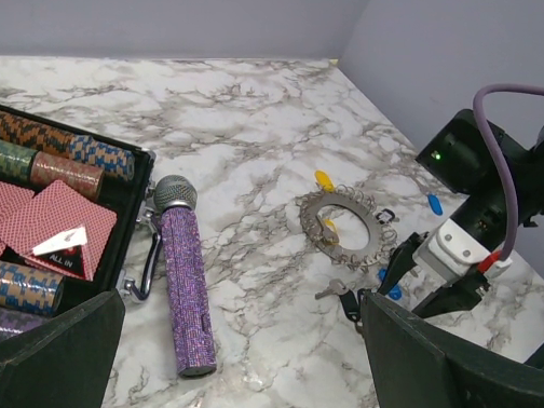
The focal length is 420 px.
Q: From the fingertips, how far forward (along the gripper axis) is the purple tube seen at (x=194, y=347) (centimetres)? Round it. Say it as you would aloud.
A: ten centimetres
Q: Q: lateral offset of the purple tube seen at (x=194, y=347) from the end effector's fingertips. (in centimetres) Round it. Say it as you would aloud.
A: left: five centimetres
